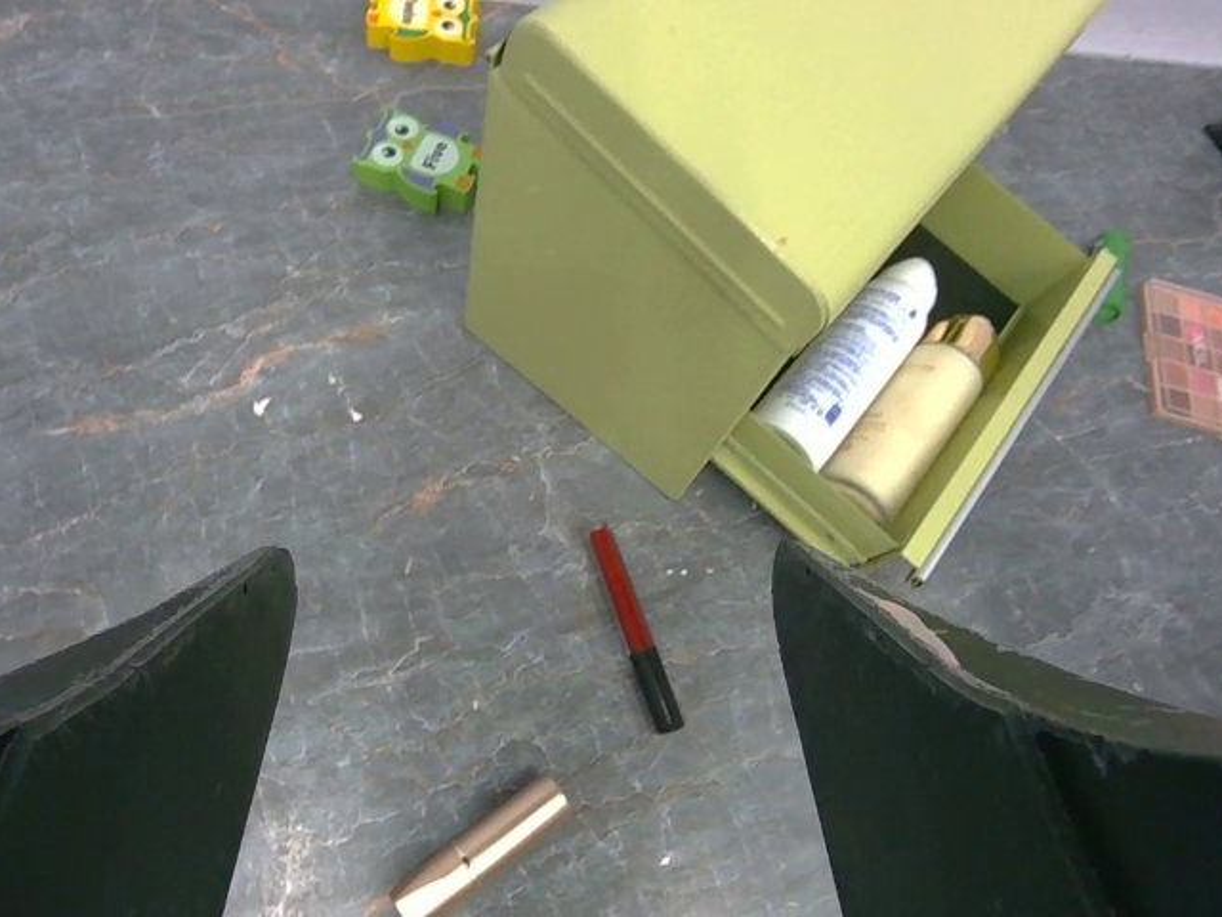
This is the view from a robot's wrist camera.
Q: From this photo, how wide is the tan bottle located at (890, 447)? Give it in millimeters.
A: 39 mm.
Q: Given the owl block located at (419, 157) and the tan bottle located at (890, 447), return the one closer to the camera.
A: The tan bottle.
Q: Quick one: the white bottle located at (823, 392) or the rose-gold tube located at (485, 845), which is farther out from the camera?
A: The white bottle.
